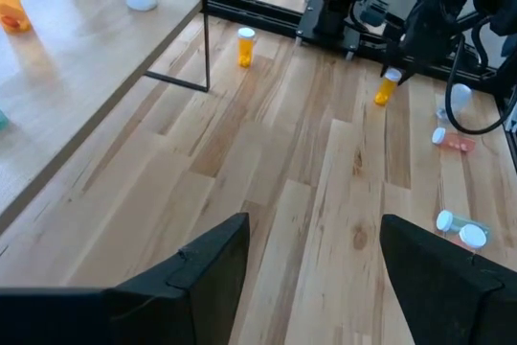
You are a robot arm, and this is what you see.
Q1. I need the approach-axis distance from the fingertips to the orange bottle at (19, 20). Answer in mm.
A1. 220

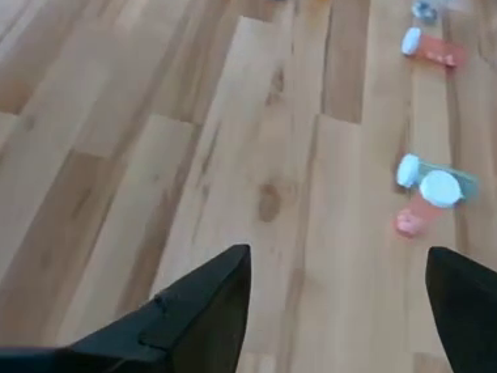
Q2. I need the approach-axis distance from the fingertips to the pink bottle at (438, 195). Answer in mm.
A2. 177

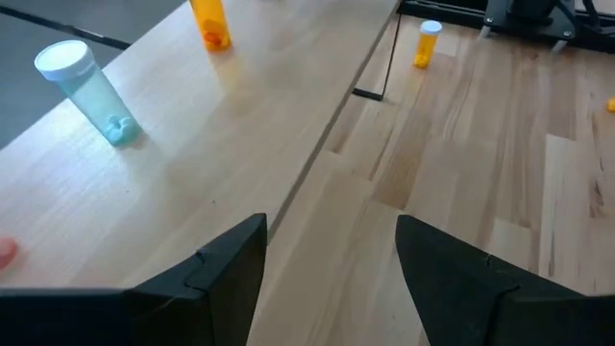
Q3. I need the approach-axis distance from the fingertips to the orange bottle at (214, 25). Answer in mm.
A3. 177

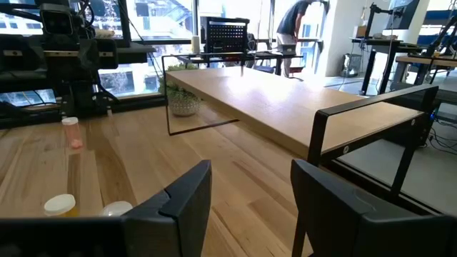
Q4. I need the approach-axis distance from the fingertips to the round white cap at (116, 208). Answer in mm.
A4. 103

